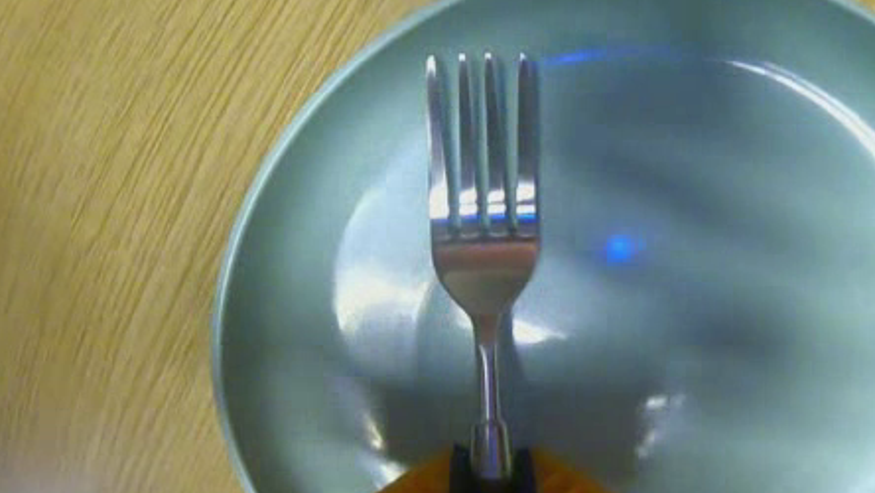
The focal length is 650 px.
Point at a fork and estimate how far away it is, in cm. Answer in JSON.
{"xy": [485, 286], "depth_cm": 14.8}
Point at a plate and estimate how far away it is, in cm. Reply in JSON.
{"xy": [783, 306], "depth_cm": 16.1}
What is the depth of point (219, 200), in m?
0.185
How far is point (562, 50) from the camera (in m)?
0.161
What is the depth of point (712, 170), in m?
0.163
